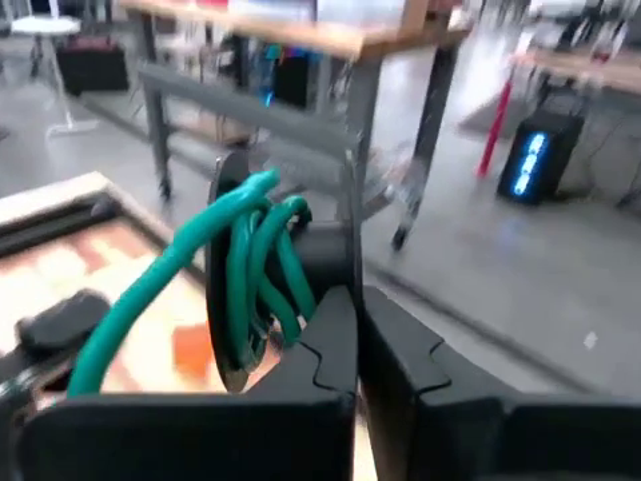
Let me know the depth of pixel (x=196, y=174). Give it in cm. 259.3 centimeters from the camera.
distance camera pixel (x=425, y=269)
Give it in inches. Maybe 78.4 inches.
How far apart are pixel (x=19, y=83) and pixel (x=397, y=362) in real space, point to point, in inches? Roughly 193.3 inches in a straight line.
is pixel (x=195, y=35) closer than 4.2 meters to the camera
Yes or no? yes
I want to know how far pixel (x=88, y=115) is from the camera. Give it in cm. About 326.9 centimeters from the camera.
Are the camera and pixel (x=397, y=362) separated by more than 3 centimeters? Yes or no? yes
